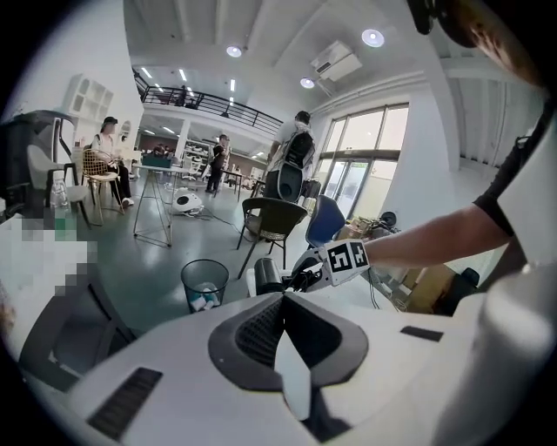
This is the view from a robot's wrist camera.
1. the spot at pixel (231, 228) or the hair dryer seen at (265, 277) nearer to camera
hair dryer seen at (265, 277)
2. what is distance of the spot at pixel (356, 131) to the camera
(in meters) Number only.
3.6
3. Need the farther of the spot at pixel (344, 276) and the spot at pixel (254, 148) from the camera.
spot at pixel (254, 148)
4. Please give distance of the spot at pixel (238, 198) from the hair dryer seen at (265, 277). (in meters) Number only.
3.6
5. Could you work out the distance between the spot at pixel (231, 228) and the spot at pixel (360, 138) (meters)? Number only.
4.6
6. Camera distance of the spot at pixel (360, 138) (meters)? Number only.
3.4
